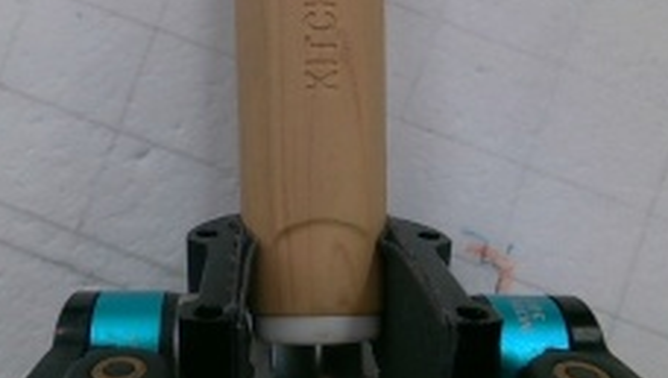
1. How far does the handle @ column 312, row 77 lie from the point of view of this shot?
8.7 cm.
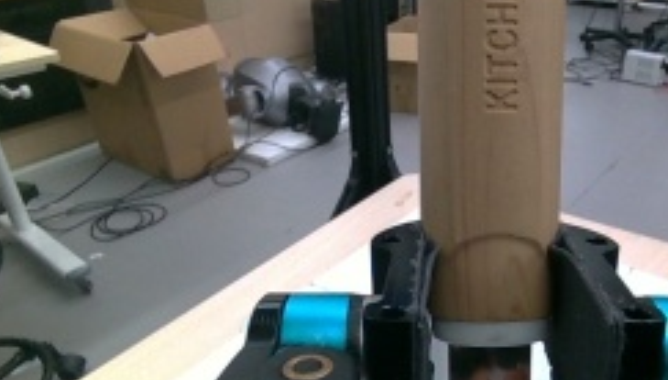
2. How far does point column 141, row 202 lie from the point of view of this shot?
219.5 cm.
